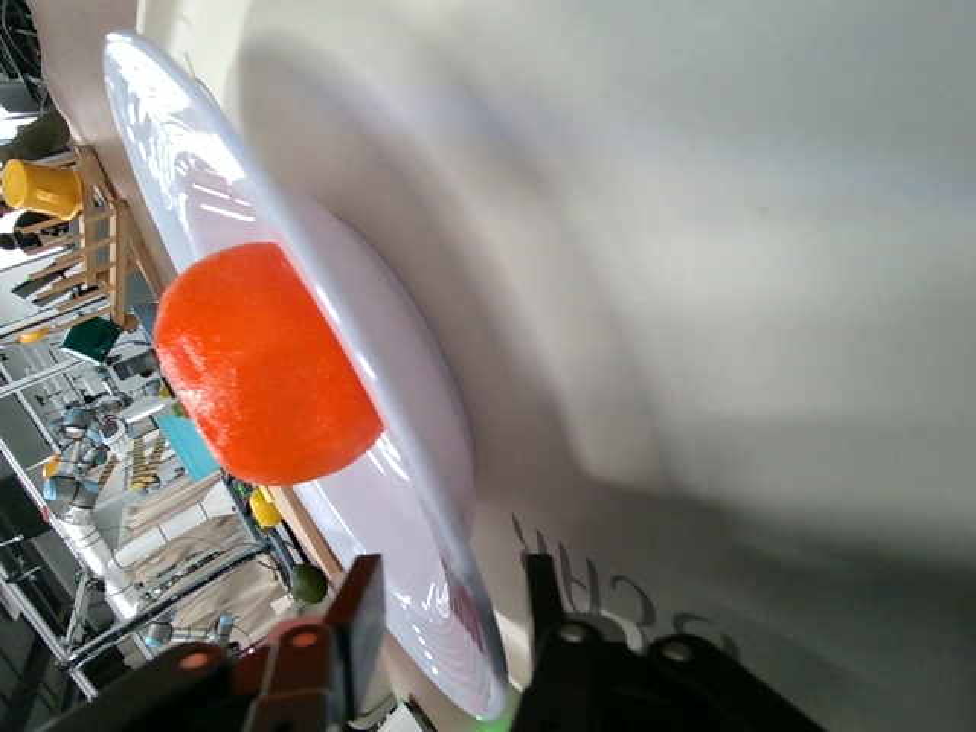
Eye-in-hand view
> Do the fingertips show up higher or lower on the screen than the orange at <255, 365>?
lower
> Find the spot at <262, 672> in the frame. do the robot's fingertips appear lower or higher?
higher
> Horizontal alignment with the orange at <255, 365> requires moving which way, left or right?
left
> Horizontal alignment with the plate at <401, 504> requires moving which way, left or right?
left
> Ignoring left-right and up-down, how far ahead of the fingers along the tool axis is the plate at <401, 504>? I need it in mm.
~71 millimetres
